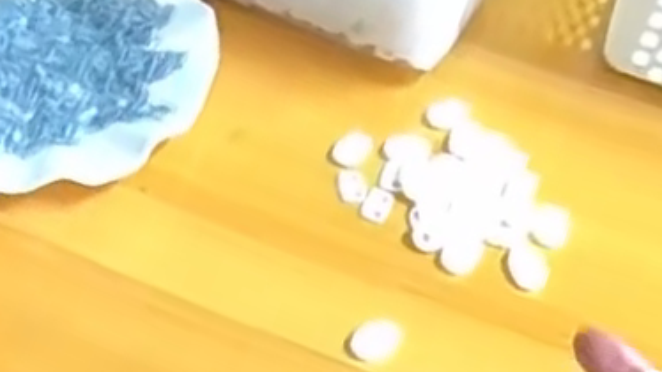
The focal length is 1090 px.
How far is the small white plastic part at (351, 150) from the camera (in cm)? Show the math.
Opposite edges: (330, 150), (372, 150)
Actual size: about 2.2 cm
Apparent size = 372 - 330 = 42 px
Distance = focal length * actual size / apparent size = 1090 * 2.2 / 42 = 57.1 cm
